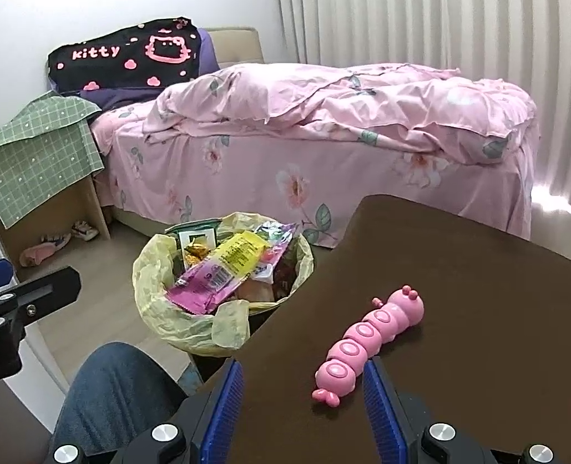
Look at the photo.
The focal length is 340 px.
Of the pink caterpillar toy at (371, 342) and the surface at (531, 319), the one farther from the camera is the surface at (531, 319).
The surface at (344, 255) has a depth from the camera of 41.7cm.
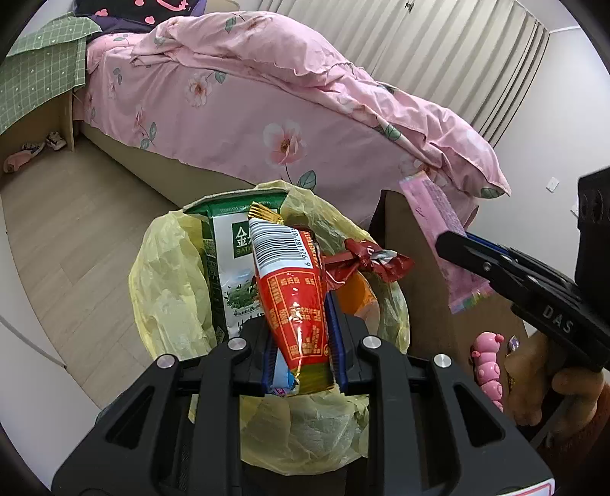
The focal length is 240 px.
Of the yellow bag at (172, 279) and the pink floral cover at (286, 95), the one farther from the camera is the pink floral cover.
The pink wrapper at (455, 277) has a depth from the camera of 12.9cm.
